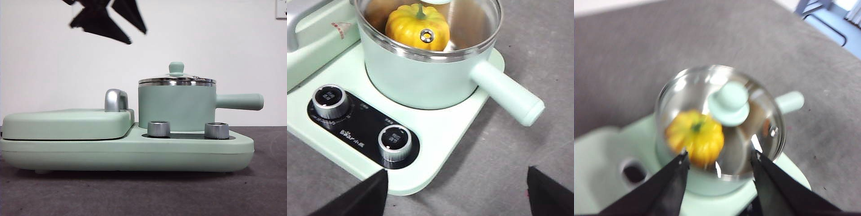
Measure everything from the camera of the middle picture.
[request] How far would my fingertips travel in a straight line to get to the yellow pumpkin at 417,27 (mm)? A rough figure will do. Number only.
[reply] 247
